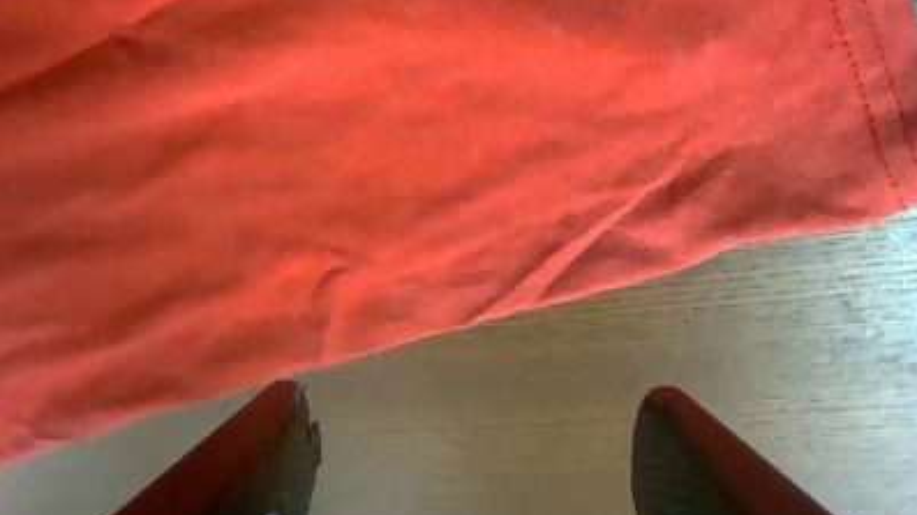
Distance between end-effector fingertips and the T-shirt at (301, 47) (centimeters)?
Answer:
12.0
